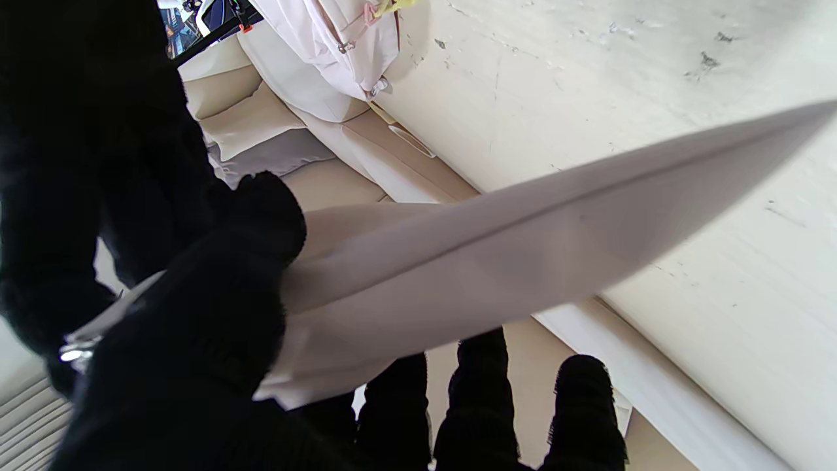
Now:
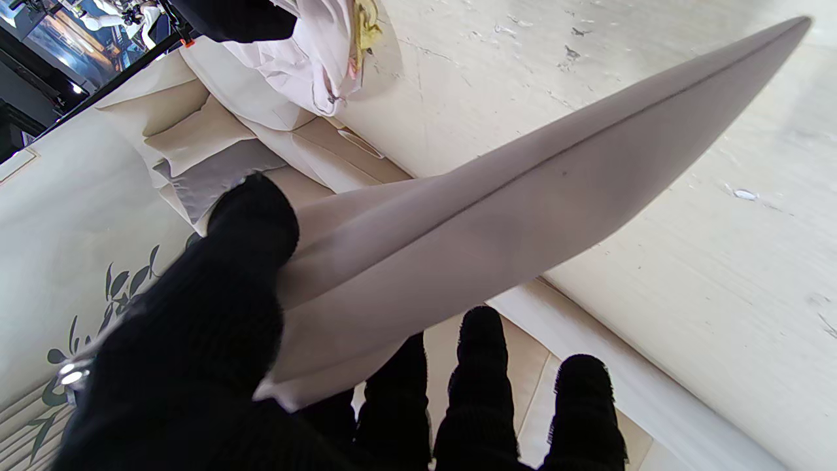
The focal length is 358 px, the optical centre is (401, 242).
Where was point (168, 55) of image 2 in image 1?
[225, 40]
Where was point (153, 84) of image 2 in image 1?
[209, 68]
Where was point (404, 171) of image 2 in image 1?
[456, 173]
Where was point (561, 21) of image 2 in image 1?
[703, 24]
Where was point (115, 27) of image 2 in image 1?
[170, 10]
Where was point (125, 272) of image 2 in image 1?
hidden
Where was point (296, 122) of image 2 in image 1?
[346, 114]
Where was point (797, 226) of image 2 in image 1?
out of view
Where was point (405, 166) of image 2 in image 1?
[459, 168]
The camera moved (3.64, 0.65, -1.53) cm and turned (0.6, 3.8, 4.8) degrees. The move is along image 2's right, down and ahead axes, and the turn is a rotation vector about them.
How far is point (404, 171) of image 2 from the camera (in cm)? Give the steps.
In image 1: (456, 173)
Lens distortion: small
Without the rotation = (456, 173) rotated by (-0.6, -3.8, -4.8) degrees = (426, 174)
Shift in x = 426 - 404 = 22 px
Pixels from centre = 426 - 401 = 25 px
Depth = (focal length * move right - pixels from centre * move ahead) / shift = (358 * 3.64 - 25 * (-1.53)) / 22 = (1303.12 - (-38.25)) / 22 = 1341.37 / 22 = 61.0 cm
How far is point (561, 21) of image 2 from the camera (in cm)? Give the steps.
In image 1: (703, 24)
Lens distortion: small
Without the rotation = (703, 24) rotated by (-0.6, -3.8, -4.8) degrees = (645, 18)
Shift in x = 645 - 561 = 84 px
Pixels from centre = 645 - 401 = 244 px
Depth = (focal length * move right - pixels from centre * move ahead) / shift = (358 * 3.64 - 244 * (-1.53)) / 84 = (1303.12 - (-373.32)) / 84 = 1676.44 / 84 = 20.0 cm
